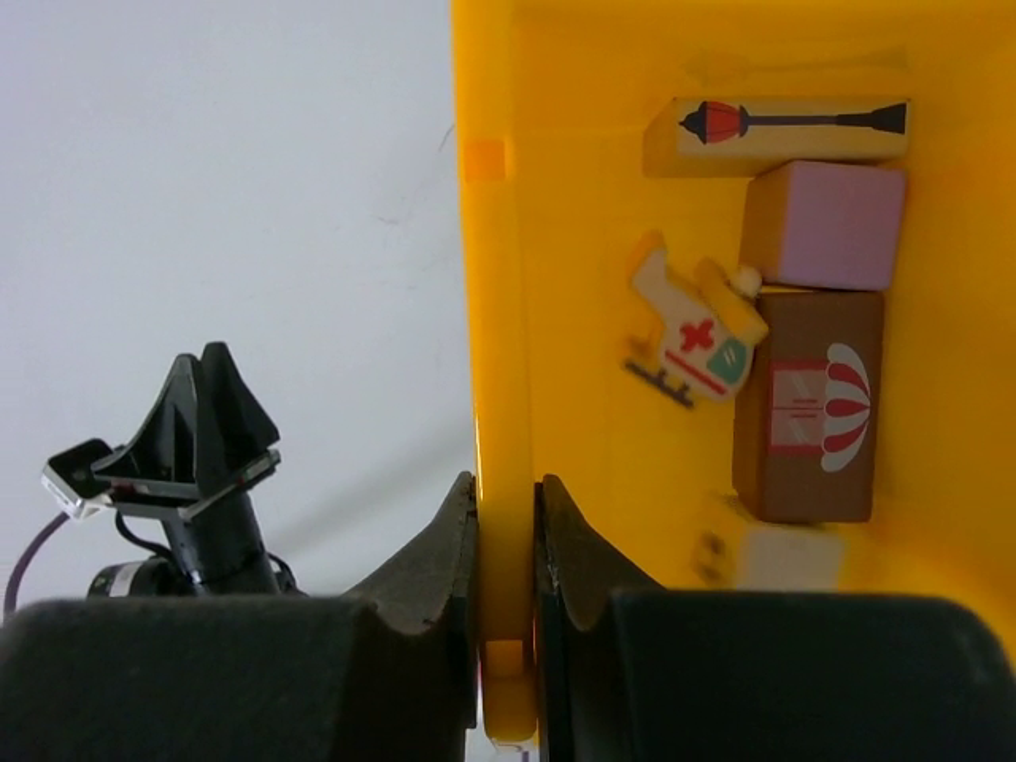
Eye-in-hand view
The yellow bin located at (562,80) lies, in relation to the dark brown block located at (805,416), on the left side of it in the image.
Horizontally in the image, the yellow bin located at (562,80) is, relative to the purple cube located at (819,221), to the left.
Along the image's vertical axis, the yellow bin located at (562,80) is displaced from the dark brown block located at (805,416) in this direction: up.
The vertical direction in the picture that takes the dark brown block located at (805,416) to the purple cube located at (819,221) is up.
